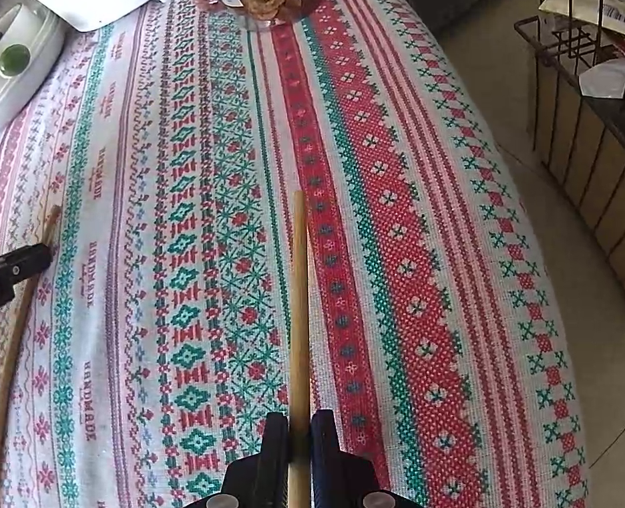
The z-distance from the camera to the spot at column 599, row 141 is 25.5cm.
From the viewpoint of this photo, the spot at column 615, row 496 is 28.9cm away.
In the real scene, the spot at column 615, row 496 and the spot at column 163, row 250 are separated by 47.6cm, point to point.
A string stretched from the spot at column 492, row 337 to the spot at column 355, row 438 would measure 5.5cm.
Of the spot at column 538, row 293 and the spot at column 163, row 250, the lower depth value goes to the spot at column 538, row 293.
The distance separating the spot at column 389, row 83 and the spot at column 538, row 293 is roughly 11.0cm.
